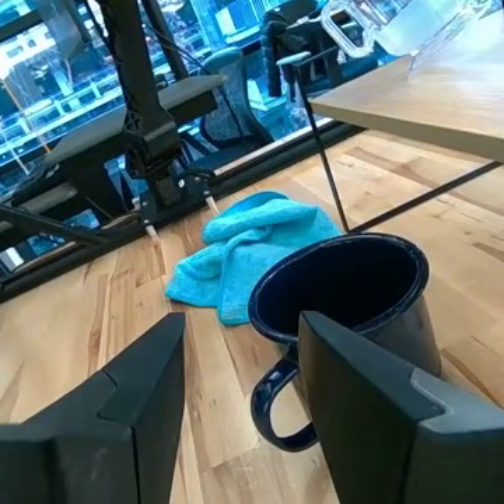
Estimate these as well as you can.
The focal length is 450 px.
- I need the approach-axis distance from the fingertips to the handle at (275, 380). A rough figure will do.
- 11 centimeters.
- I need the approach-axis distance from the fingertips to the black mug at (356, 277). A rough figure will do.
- 18 centimeters.
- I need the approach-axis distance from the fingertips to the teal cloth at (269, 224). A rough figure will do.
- 40 centimeters.
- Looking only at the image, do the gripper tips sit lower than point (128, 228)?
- Yes.
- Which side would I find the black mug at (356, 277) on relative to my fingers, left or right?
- Right.
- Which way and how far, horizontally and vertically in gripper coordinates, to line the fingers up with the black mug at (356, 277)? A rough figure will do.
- Right 9 centimeters, down 7 centimeters.
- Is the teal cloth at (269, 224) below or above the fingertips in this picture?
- Above.
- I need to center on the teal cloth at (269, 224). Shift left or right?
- Right.
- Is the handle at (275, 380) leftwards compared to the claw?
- No.
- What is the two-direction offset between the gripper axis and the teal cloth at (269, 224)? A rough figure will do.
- Right 6 centimeters, down 10 centimeters.
